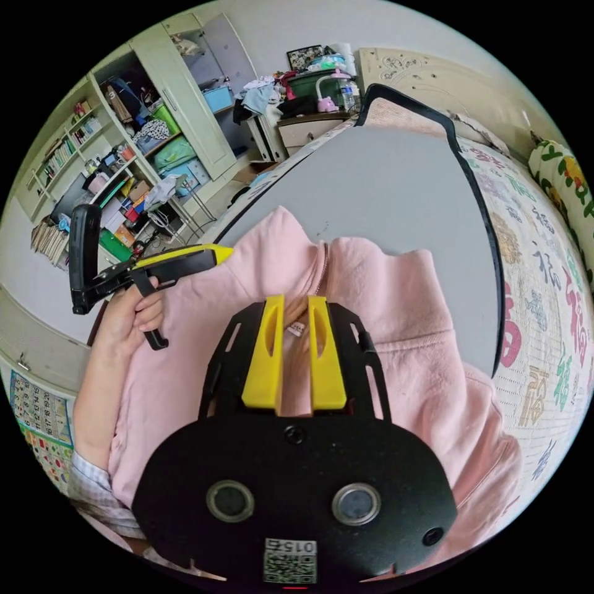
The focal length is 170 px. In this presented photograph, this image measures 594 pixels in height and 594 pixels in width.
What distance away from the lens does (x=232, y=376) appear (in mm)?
67

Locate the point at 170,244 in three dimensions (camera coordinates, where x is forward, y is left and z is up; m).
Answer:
(1.395, 1.255, 0.560)

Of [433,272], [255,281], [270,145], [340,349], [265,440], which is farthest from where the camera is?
[270,145]

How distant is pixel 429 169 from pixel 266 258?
1.450 ft

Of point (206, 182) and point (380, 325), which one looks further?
point (206, 182)

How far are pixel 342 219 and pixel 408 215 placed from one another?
10.7 cm

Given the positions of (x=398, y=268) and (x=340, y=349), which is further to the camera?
(x=398, y=268)

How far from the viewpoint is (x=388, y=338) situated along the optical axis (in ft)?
0.431

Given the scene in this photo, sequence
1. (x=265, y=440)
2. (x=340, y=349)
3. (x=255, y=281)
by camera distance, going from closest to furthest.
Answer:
(x=265, y=440), (x=340, y=349), (x=255, y=281)

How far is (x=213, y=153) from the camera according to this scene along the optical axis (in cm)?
127.7

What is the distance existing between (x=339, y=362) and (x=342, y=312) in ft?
0.122

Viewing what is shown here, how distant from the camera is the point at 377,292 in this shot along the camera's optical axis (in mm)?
147

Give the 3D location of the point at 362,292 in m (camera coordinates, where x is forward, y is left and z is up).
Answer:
(0.149, -0.057, 0.007)

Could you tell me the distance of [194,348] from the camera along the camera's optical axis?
192 millimetres

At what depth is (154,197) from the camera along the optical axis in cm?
69.6

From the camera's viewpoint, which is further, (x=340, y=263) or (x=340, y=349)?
(x=340, y=263)

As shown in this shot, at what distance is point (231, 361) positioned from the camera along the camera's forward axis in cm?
7.4

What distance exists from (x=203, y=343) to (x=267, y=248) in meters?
0.139

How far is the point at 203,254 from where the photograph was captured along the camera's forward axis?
0.177m

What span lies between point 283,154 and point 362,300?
1611mm

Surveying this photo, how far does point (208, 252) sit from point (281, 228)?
0.092m

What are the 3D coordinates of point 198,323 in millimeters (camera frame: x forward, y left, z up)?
(204, 128, -28)

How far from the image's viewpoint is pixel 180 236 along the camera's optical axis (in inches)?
54.79
